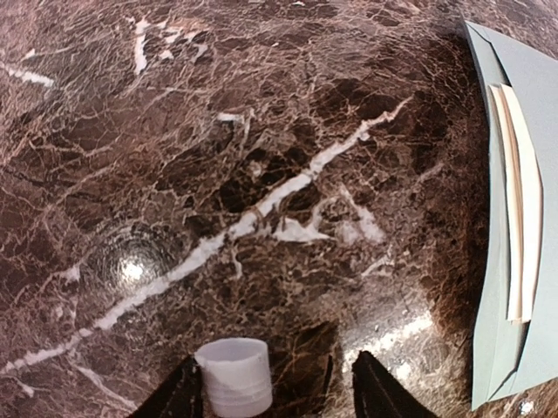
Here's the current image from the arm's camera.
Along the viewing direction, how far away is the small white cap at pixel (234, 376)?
Depth: 87 mm.
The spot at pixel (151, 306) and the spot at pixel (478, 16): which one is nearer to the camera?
The spot at pixel (151, 306) is the nearer one.
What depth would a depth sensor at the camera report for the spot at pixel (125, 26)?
129 mm from the camera.
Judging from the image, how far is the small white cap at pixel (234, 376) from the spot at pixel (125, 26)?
Around 174 mm.
